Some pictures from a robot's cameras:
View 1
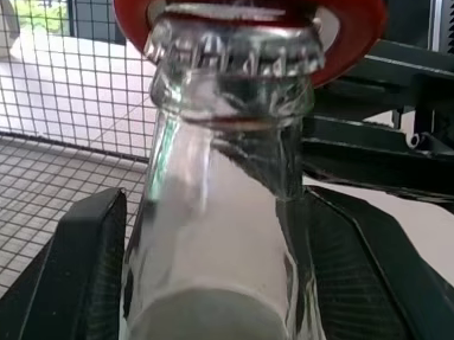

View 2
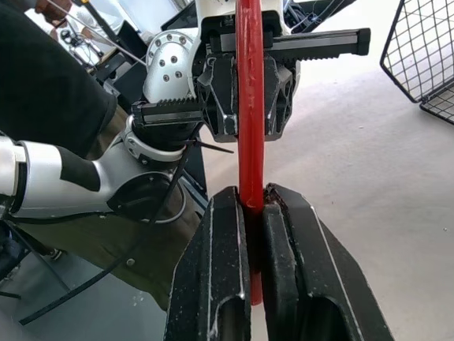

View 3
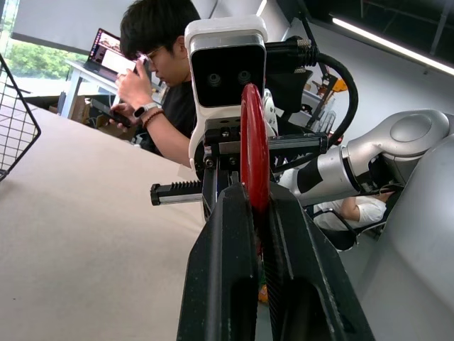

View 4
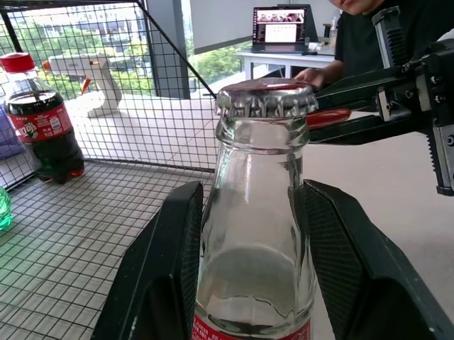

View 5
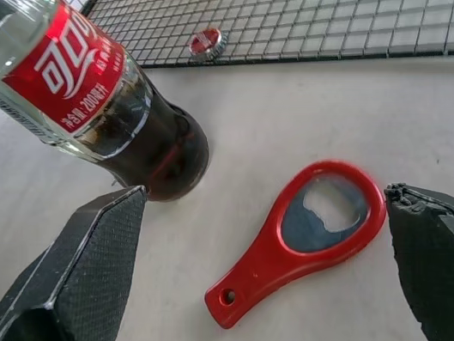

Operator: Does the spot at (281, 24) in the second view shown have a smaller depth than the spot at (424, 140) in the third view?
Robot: Yes
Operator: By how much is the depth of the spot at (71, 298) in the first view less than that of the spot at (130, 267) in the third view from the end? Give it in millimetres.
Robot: 242 mm
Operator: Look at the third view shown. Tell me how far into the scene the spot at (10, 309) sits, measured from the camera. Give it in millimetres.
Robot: Around 210 mm
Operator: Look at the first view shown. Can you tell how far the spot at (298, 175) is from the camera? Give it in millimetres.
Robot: Around 95 mm
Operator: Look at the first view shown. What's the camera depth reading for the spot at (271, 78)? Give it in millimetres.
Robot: Around 76 mm
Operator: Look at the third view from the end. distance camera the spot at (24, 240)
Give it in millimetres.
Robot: Around 271 mm
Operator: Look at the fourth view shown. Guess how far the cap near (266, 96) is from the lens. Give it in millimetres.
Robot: Around 84 mm
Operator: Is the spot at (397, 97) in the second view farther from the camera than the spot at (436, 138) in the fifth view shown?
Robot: Yes
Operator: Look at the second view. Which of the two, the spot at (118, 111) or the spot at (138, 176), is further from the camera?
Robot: The spot at (118, 111)
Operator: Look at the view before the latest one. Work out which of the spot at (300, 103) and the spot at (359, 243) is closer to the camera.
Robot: The spot at (359, 243)
